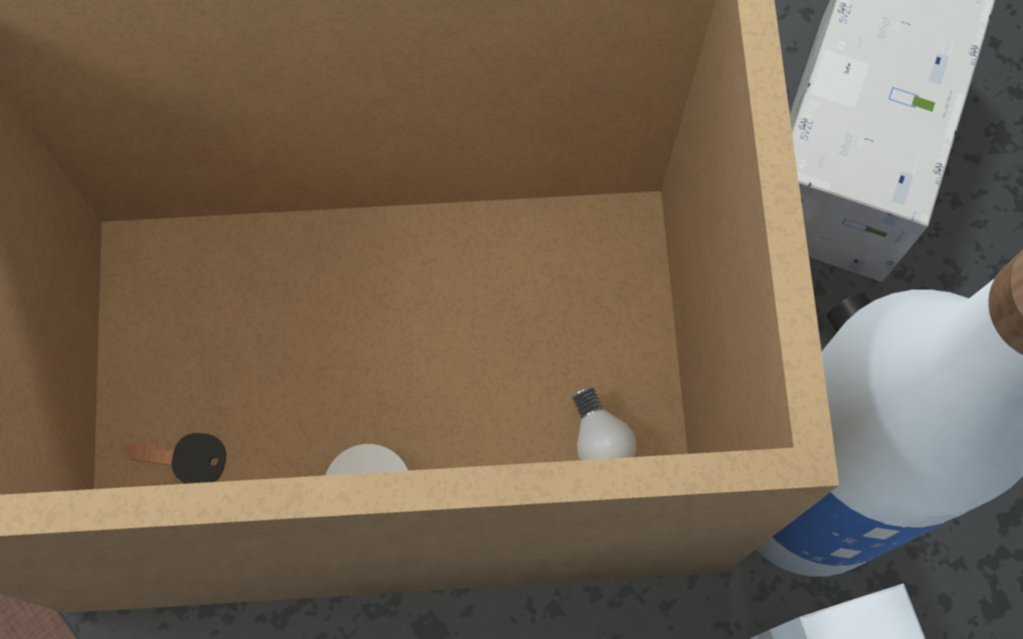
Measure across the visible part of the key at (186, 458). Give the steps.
Physical size: about 3.8 cm
Opposite edges: (142, 461), (225, 456)
Apparent size = sqrt((225 - 142)^2 + (461 - 456)^2) = 83 px
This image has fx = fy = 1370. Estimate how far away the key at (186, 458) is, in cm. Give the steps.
Distance = focal length * physical size / apparent size = 1370 * 3.8 / 83 = 62.7 cm
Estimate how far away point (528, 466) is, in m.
0.415
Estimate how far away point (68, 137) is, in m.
0.579
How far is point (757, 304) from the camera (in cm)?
45.9
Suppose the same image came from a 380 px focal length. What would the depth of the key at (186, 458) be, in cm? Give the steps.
Distance = focal length * physical size / apparent size = 380 * 3.8 / 83 = 17.4 cm
